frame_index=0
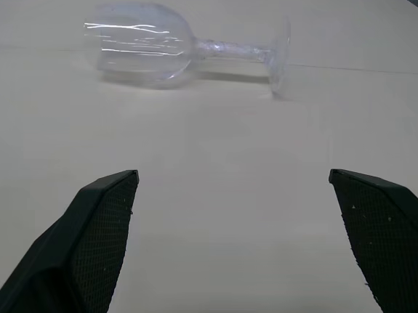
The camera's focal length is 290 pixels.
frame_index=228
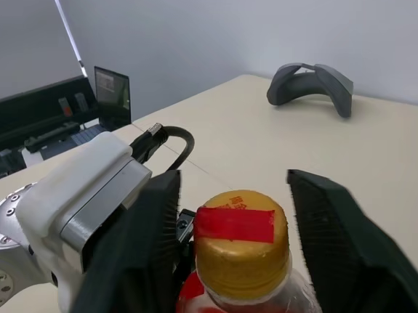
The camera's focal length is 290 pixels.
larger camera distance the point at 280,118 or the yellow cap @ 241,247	The point at 280,118.
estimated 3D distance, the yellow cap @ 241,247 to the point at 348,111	48.6cm.
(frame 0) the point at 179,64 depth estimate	28.5cm.
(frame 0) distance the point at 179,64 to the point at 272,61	10.1cm.
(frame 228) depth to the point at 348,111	49.1cm.
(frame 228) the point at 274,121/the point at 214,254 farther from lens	The point at 274,121.
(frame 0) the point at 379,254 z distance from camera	7.4cm.
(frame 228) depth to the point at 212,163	47.1cm.
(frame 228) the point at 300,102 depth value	60.2cm.
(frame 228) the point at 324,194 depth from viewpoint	7.5cm.
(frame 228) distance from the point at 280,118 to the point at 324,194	50.4cm.
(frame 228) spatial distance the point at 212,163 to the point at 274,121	16.9cm.
